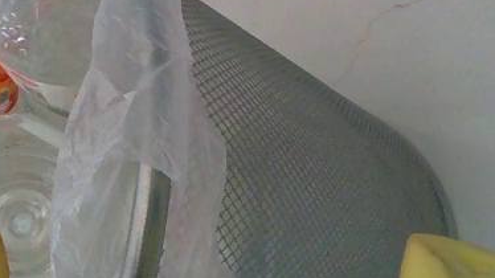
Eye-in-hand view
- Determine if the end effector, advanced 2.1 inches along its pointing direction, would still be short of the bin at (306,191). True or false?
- true
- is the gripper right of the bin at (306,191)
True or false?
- false
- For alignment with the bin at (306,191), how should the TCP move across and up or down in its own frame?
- right 1.6 inches, then down 2.4 inches
